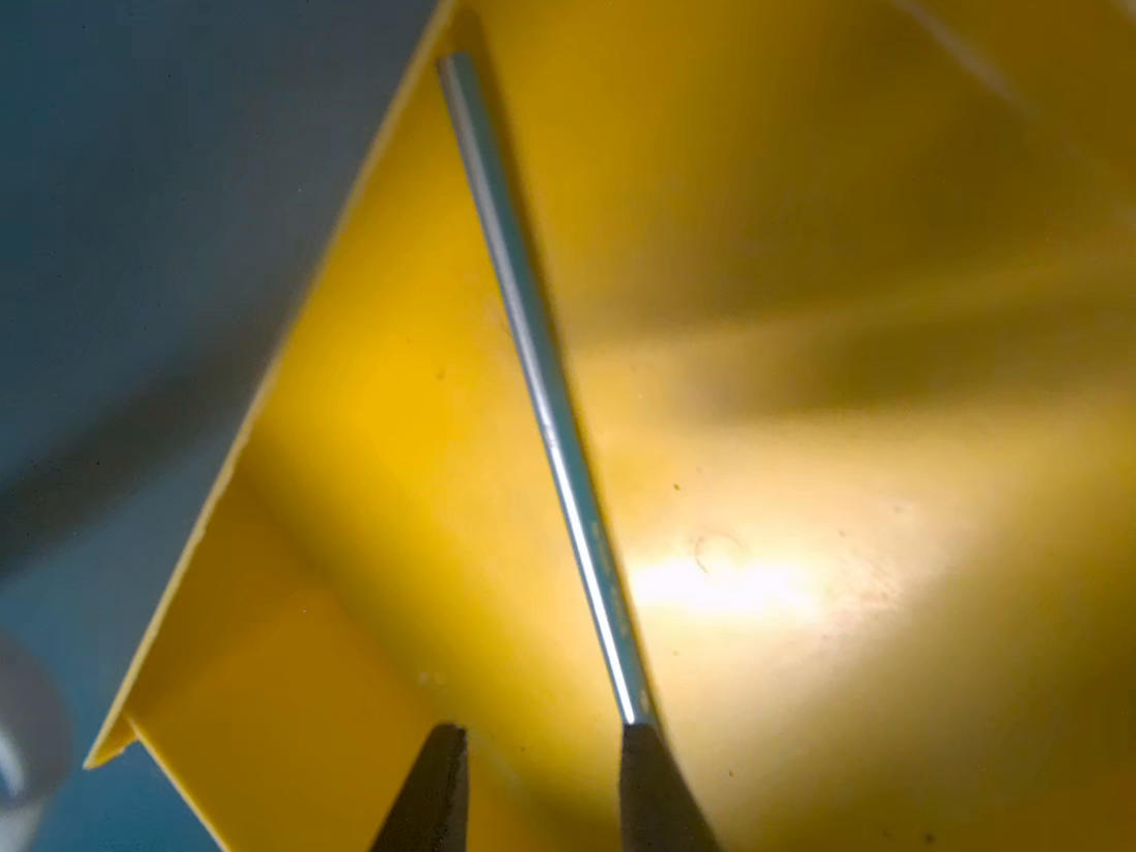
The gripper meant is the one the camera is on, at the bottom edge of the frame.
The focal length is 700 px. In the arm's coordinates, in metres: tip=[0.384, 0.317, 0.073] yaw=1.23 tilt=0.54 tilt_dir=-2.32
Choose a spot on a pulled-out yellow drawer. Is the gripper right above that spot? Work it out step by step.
Pulled-out yellow drawer: pixel (1052, 391)
Where the gripper would land: (686, 595)
Error right in the image ≈ 0.053 m
Error up in the image ≈ 0.048 m
Image right, in the arm's axes = (cos(yaw), sin(yaw)) = (cos(1.23), sin(1.23)) = (0.334, 0.942)
Image up, in the arm's axes = (-sin(yaw), cos(yaw)) = (-0.942, 0.334)
Move = error right × image right + error up × image up = 0.053 × (0.334, 0.942) + 0.048 × (-0.942, 0.334) = (-0.028, 0.066) m
Goal = tip + move = (0.384, 0.317) + (-0.028, 0.066) = (0.356, 0.383) m
Distance to move = √((-0.028)² + 0.066²) = 0.072 m
Lined up (within 0.02 m)? 0.072 ≥ 0.02, so no
